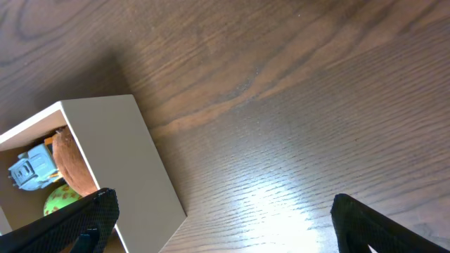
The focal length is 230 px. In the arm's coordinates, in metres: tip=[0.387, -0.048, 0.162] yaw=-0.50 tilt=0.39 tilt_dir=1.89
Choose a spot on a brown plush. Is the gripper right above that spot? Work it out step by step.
Brown plush: at (69, 161)
Going straight down, the gripper lands at: (268, 131)
Offset right in the picture ≈ -0.193 m
Offset up in the picture ≈ -0.026 m
Picture right, in the arm's axes = (cos(yaw), sin(yaw)) = (cos(-0.50), sin(-0.50)) = (0.878, -0.479)
Picture up, in the arm's axes = (-sin(yaw), cos(yaw)) = (0.479, 0.878)
Move = offset right * picture right + offset up * picture up = -0.193 * (0.878, -0.479) + (-0.026) * (0.479, 0.878) = (-0.182, 0.070) m
Target = tip + move = (0.387, -0.048) + (-0.182, 0.070) = (0.205, 0.022) m
Distance to move = sqrt((-0.182)^2 + 0.070^2) = 0.195 m
Lined up (within 0.02 m)? 0.195 >= 0.02, so no
